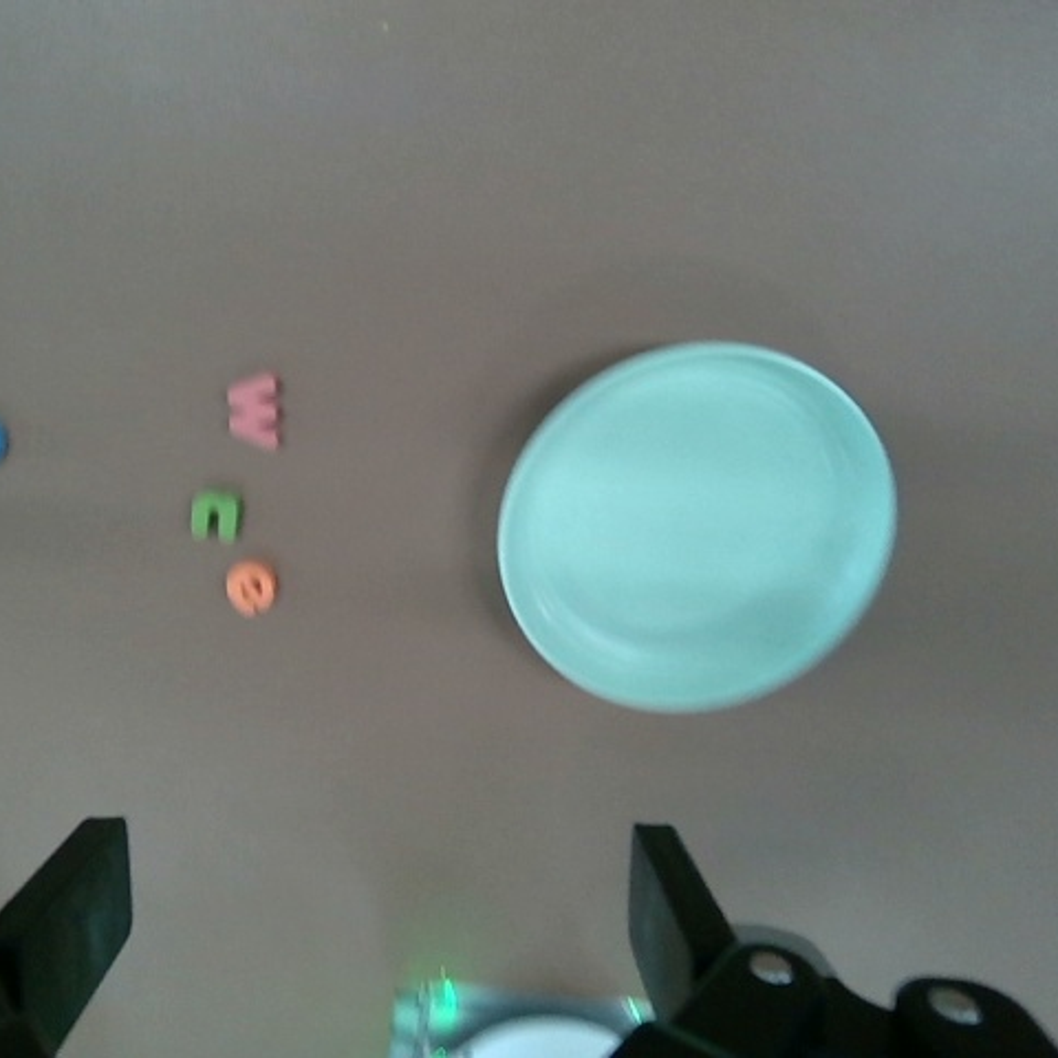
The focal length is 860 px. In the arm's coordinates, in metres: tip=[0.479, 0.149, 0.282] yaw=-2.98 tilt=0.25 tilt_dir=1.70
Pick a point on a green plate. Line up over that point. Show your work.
Green plate: pixel (695, 523)
Where the gripper would land: (419, 444)
Offset right in the image ~ 0.143 m
Offset up in the image ~ -0.044 m
Image right, in the arm's axes = (cos(yaw), sin(yaw)) = (cos(-2.98), sin(-2.98)) = (-0.987, -0.161)
Image up, in the arm's axes = (-sin(yaw), cos(yaw)) = (0.161, -0.987)
Move = offset right * image right + offset up * image up = 0.143 * (-0.987, -0.161) + (-0.044) * (0.161, -0.987) = (-0.148, 0.020) m
Target = tip + move = (0.479, 0.149) + (-0.148, 0.020) = (0.331, 0.169) m
Distance to move = sqrt((-0.148)**2 + 0.020**2) = 0.149 m
Lined up before the move (within 0.02 m)? 0.149 >= 0.02, so no
